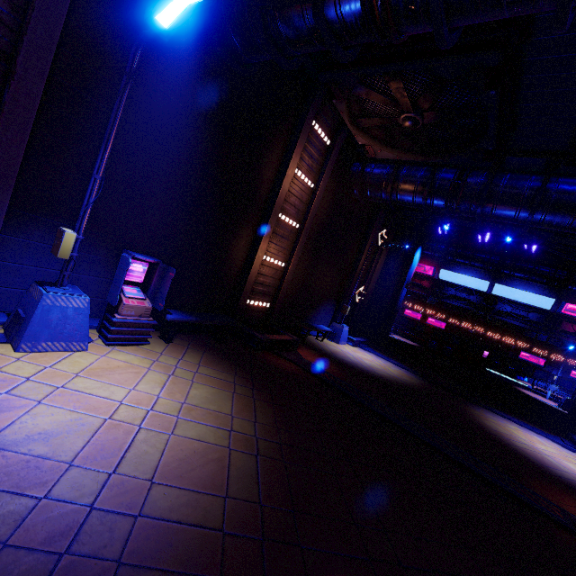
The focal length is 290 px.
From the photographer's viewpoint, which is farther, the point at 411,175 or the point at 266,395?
the point at 411,175

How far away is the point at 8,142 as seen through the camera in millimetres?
4680

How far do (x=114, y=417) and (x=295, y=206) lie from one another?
902 centimetres

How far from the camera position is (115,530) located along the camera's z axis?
8.80ft

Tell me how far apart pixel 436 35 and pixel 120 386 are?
25.4 ft

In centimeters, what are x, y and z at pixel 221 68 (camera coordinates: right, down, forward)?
(-169, -561, 737)

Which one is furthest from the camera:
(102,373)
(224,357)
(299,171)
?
(299,171)

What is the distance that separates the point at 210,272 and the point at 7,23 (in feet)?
20.4

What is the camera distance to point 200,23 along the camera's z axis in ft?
21.8

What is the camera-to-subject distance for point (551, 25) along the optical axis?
5.83m

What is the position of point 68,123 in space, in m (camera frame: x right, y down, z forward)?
(-4.16, -3.12, 5.47)

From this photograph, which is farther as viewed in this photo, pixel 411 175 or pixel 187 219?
pixel 411 175

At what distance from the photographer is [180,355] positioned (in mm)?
6883

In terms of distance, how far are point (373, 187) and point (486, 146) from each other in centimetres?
496

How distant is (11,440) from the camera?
3178 millimetres

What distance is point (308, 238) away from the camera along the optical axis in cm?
1276

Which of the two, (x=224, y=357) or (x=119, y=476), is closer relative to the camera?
(x=119, y=476)

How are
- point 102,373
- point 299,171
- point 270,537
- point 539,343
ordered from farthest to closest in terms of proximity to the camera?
point 539,343 > point 299,171 > point 102,373 > point 270,537

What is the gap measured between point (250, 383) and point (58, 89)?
22.6 ft

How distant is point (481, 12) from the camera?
4.23 m

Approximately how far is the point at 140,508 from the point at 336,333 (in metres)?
13.3

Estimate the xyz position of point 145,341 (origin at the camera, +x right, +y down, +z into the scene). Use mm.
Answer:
(-3297, 1238, 6656)

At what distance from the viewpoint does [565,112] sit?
7664 mm
